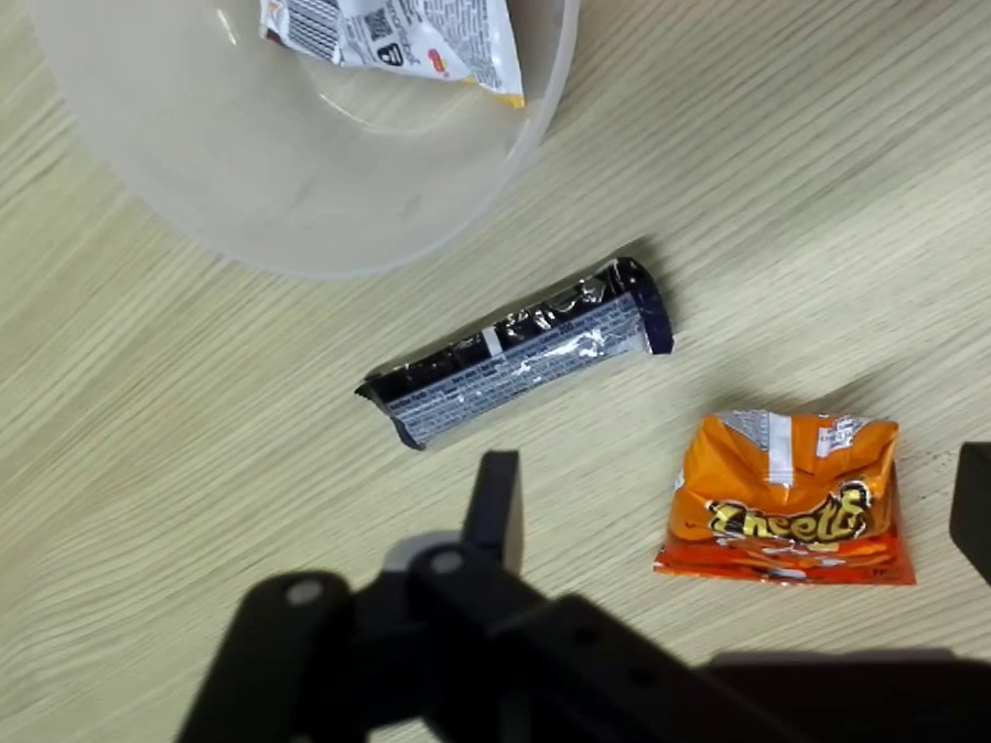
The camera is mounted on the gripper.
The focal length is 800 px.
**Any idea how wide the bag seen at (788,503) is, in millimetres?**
93 millimetres

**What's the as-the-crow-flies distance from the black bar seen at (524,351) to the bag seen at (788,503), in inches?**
5.2 inches

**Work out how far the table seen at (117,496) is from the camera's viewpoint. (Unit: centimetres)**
47.6 centimetres

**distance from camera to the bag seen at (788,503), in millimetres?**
337 millimetres

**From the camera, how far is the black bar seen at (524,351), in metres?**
0.363 metres

